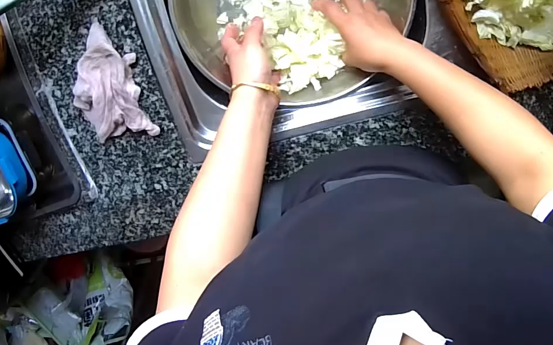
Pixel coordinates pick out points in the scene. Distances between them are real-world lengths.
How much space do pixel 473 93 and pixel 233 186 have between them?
0.258 m

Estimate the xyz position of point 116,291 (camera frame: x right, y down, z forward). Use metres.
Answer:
(-0.561, 0.413, 1.115)

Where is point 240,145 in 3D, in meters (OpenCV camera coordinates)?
(-0.039, -0.029, 0.384)

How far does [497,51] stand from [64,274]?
138.5 cm

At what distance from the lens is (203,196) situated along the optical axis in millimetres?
367

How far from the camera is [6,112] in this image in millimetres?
479

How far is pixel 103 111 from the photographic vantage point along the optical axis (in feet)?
1.438

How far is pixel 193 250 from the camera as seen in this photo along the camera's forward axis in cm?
34.4

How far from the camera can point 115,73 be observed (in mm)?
418

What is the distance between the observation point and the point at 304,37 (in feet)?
1.505

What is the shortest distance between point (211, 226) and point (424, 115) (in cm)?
32.1

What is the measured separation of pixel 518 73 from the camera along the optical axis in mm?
417

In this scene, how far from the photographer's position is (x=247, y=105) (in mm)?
393

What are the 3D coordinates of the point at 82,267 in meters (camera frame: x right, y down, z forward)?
(-0.734, 0.356, 1.177)

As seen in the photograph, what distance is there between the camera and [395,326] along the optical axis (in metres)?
0.173
